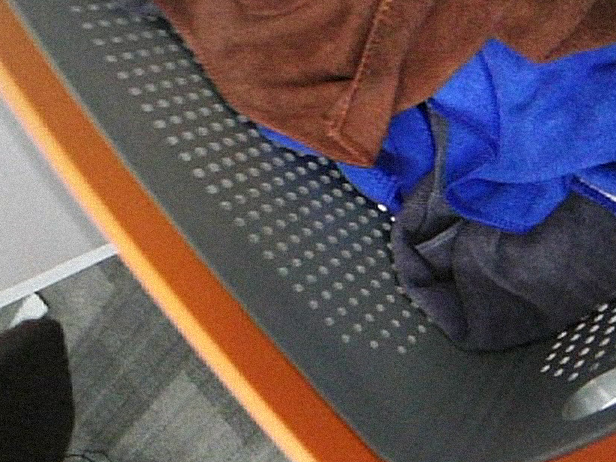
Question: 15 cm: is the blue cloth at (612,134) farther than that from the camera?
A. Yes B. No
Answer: A

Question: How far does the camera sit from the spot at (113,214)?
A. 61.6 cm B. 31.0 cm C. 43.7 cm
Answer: B

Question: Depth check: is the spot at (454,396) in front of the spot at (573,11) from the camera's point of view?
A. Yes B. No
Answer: B

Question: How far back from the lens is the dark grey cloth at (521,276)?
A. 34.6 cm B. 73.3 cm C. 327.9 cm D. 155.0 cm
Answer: A

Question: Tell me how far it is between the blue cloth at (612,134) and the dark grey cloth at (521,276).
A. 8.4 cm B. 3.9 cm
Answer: A

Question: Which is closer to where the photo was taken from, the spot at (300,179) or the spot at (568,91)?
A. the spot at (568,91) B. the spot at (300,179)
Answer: A

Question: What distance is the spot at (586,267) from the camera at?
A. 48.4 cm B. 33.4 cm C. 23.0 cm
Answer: B

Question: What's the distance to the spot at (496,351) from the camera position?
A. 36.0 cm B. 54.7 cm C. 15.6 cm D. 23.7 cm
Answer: A

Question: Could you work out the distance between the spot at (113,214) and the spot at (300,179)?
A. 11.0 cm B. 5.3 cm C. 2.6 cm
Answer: A

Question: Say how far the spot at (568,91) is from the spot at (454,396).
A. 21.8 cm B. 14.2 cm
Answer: B

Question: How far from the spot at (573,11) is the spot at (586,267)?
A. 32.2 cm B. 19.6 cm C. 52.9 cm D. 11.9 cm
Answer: D

